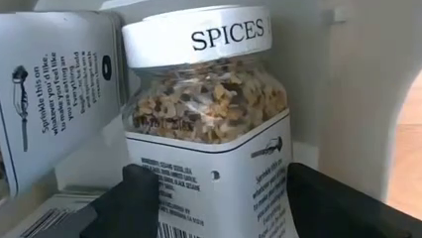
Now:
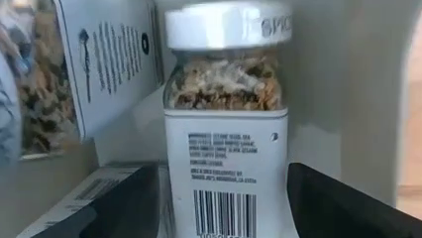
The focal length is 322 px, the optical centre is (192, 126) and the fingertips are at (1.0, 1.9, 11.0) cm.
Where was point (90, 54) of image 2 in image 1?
[29, 93]
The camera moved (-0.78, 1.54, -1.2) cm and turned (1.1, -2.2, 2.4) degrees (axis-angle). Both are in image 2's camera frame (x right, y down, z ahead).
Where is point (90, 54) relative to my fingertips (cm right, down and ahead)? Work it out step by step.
Match in image 1: (29, 93)
Lens distortion: small
Without the rotation = (29, 93) rotated by (-1.1, 2.2, -2.4) degrees = (43, 106)
Shift in y = 106 − 54 = 52 px
Pixels from centre = 106 − 126 = -20 px
Depth = (focal length × move down − pixels from centre × move ahead) ÷ shift = (322 × 1.54 − (-20) × (-1.2)) ÷ 52 = (495.88 − 24) ÷ 52 = 471.88 ÷ 52 = 9.1 cm
Right of the camera = (x − centre x) × depth ÷ focal length = (90 − 192) × 9.1 ÷ 322 = -2.9 cm
Down from the camera = (y − centre y) × depth ÷ focal length = (54 − 126) × 9.1 ÷ 322 = -2.0 cm
From the fingertips = (right, down, depth) − fingertips = (-2.9, -2.0, 9.1) − (1.0, 1.9, 11.0) = (-3.9, -3.9, -1.9) cm
Between the fingers? no
